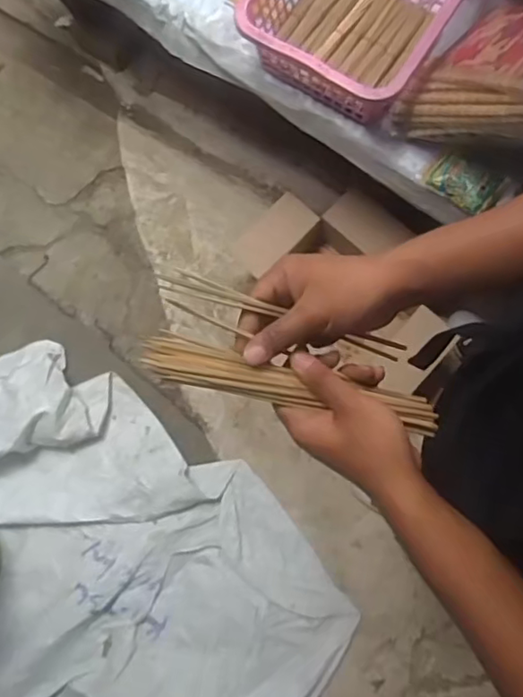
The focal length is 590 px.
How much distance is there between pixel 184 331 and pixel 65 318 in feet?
0.903

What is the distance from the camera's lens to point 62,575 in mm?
1323

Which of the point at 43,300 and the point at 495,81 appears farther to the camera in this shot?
the point at 43,300

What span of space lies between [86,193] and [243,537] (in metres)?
0.900

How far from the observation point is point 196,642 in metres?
1.277

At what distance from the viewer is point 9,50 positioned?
1.565m

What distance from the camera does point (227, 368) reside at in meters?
0.450

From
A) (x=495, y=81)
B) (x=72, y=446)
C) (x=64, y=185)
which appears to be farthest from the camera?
(x=64, y=185)

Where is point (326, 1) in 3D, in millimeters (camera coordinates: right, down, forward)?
(117, -623, 1017)

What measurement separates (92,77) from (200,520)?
3.717 ft

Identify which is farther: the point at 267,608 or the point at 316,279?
the point at 267,608

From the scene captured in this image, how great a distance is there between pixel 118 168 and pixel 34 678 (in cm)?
112.9

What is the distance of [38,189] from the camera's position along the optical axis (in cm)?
149.1

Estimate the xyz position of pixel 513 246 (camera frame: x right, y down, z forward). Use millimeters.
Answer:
(182, -74, 413)

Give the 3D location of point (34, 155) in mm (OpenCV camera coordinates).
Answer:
(-574, -493, 1516)

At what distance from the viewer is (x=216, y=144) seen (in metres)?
1.470

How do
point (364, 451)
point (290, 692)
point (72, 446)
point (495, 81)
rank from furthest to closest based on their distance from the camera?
1. point (72, 446)
2. point (290, 692)
3. point (495, 81)
4. point (364, 451)

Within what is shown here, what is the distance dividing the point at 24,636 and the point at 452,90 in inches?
51.64

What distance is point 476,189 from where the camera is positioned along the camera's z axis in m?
0.945

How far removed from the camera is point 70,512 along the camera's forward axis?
1342 millimetres

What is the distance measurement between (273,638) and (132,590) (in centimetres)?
30.9

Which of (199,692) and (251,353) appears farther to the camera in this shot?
(199,692)

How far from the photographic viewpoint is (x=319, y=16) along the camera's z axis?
1013mm
